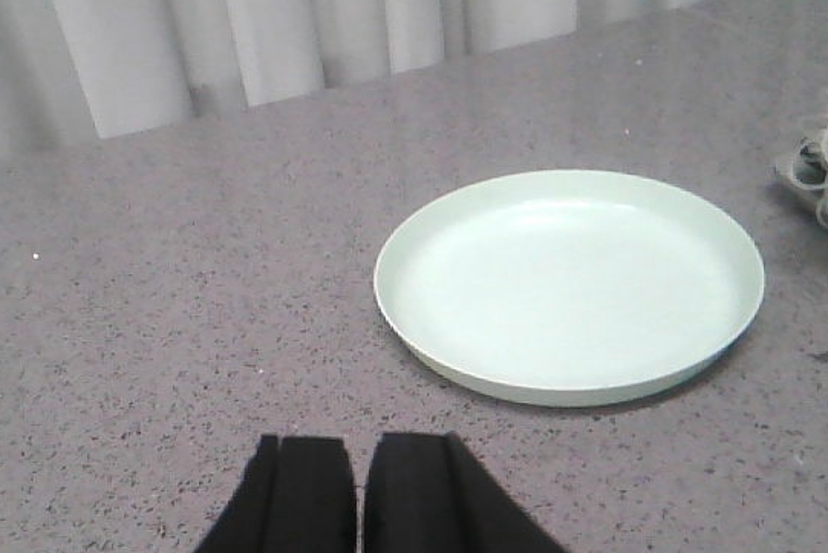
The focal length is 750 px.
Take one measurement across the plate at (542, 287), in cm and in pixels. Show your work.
Actual size ≈ 17.7 cm
Edge pixels: (374, 287), (762, 287)
Size in pixels = 762 - 374 = 388 px
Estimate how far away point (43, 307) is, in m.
0.45
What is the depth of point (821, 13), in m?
0.63
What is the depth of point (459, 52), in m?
0.69
